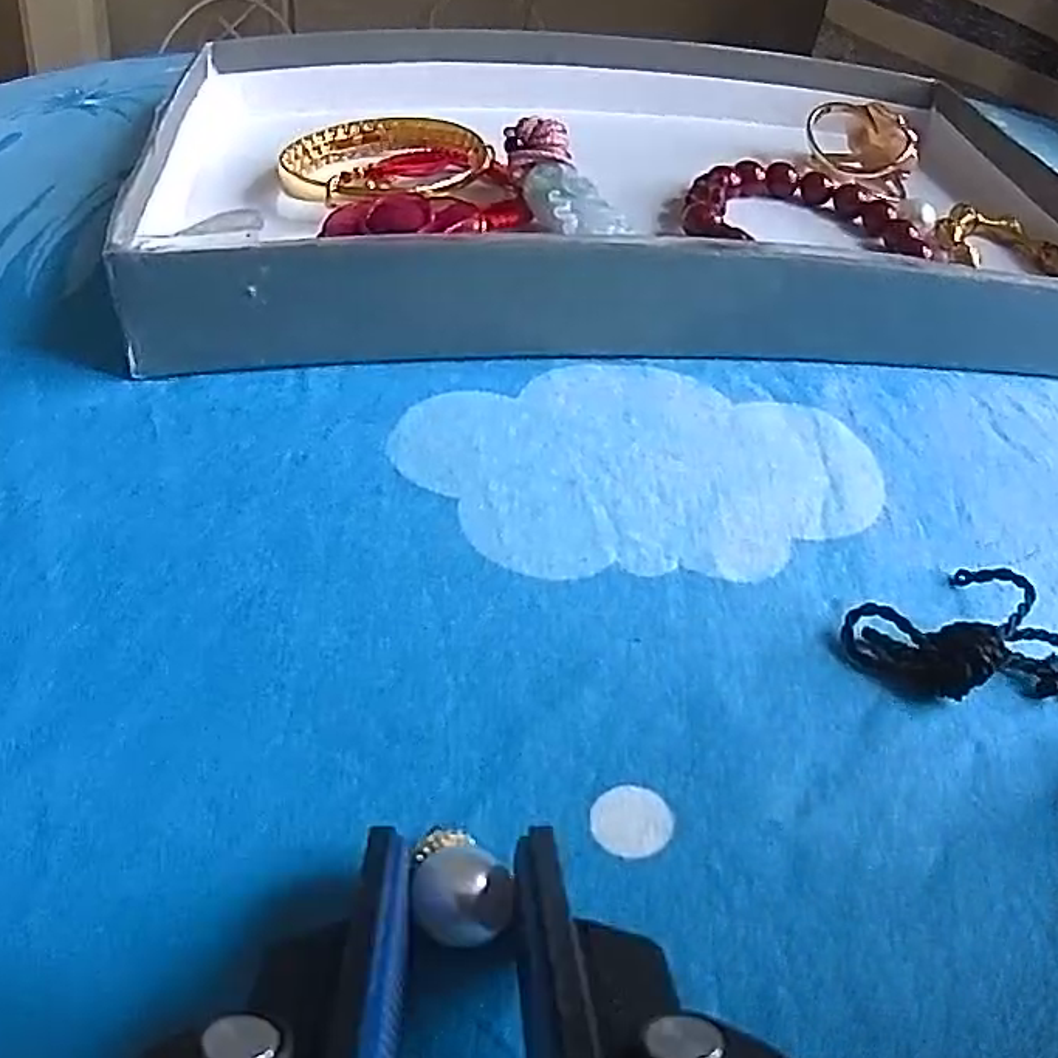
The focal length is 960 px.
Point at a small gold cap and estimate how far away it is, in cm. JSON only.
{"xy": [463, 896], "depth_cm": 12.0}
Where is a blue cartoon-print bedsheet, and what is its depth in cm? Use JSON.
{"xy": [34, 694], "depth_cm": 14.9}
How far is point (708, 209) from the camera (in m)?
0.243
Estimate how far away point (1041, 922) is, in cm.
12.8
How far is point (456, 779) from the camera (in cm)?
14.3
